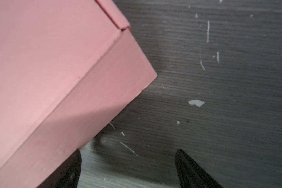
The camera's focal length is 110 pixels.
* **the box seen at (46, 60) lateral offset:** left: 4 cm
